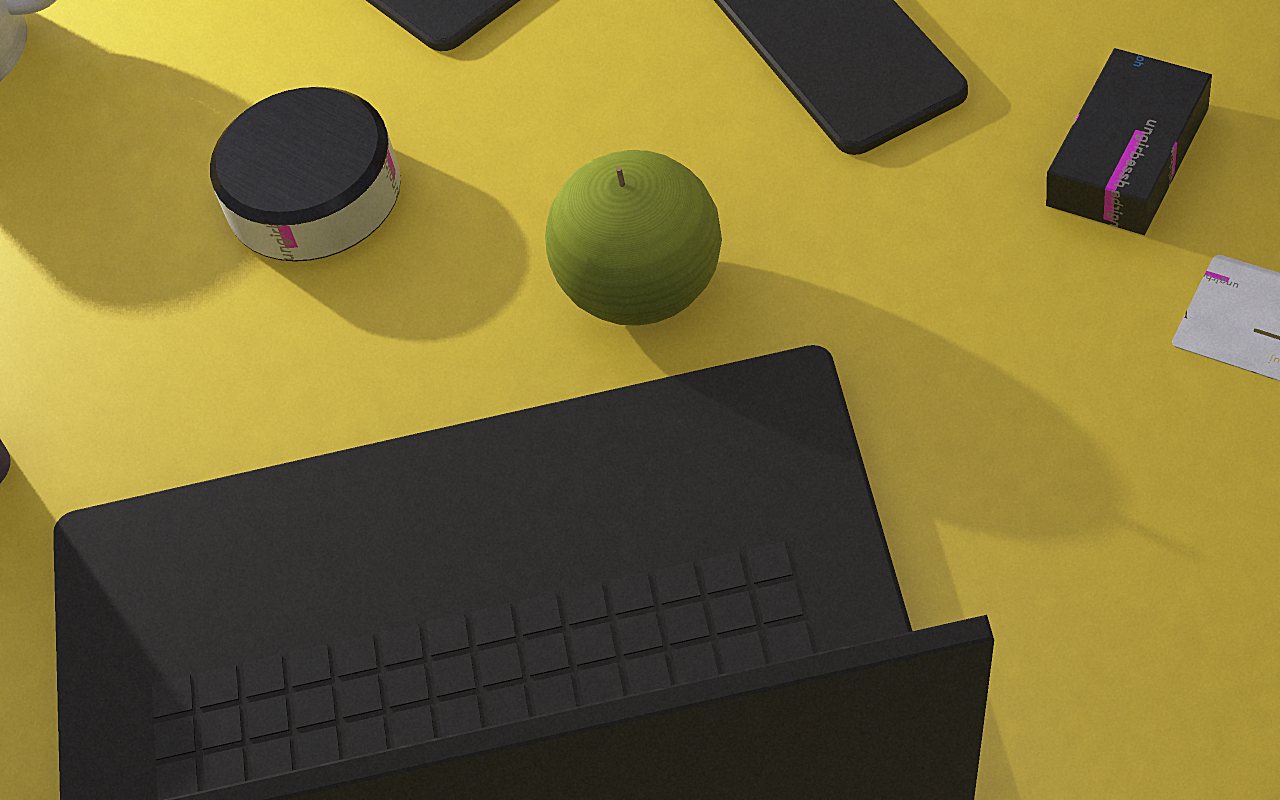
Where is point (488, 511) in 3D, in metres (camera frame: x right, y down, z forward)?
(-0.063, 0.047, 0.938)

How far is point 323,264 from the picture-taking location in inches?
41.15

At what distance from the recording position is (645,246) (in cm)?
94.6

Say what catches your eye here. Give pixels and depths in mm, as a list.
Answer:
- box (1128, 141): 992 mm

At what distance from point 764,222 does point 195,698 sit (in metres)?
0.333

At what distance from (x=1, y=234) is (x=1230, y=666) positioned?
60.7 centimetres

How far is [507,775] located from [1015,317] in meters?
0.399

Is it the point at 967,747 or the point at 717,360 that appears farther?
the point at 717,360

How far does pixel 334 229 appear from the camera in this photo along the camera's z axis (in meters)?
1.030

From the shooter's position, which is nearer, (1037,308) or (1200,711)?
(1200,711)

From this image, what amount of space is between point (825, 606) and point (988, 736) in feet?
0.268

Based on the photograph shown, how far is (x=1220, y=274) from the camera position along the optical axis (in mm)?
973

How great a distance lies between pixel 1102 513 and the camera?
912 mm

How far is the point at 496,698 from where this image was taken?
34.83 inches

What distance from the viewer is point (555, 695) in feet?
2.893

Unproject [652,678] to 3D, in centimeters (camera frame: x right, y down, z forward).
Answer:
(0.5, 10.9, 88.1)

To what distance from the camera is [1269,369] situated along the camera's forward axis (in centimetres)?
94.1
